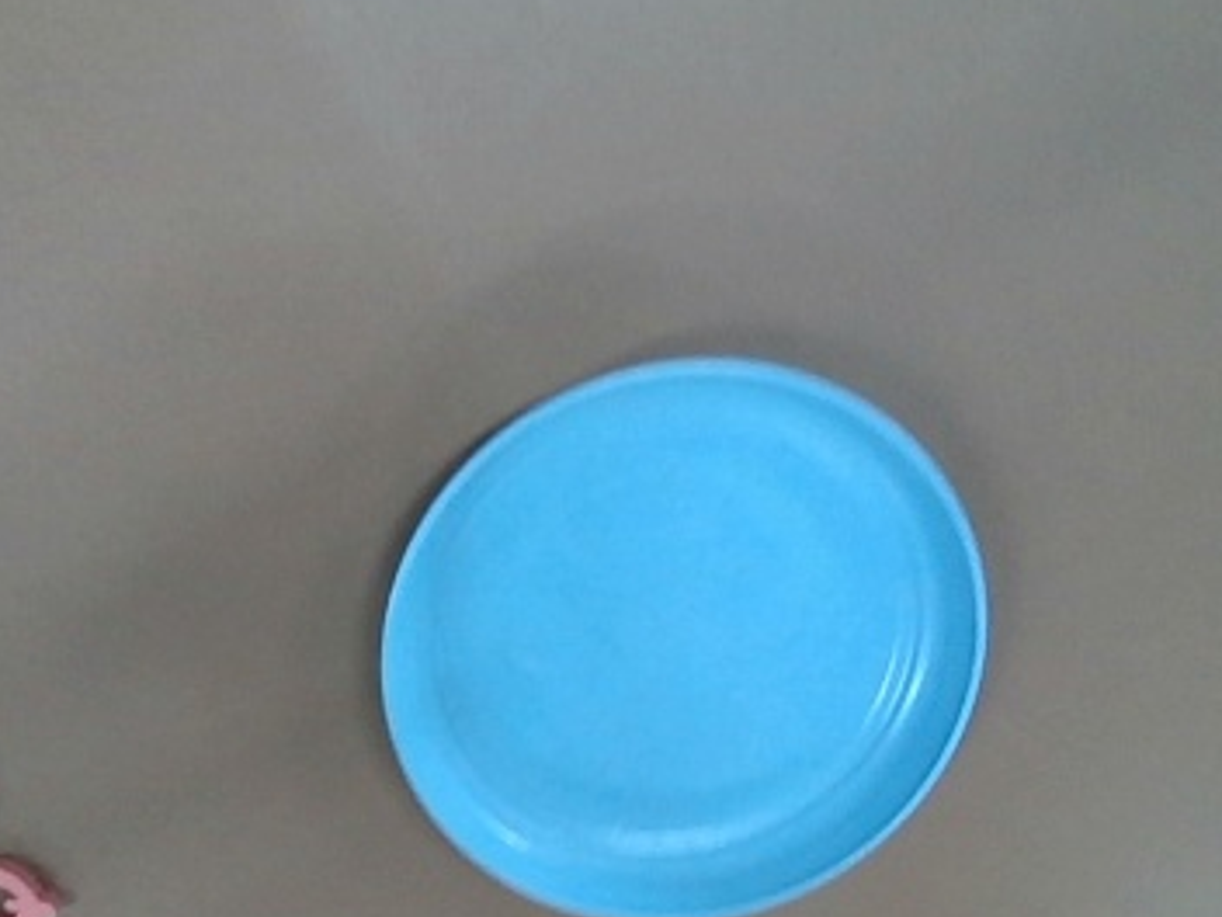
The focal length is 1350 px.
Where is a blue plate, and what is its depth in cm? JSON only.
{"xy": [689, 606], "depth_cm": 45.4}
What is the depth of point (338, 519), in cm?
44.7
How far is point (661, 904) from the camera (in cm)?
47.3
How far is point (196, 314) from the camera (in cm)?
42.4
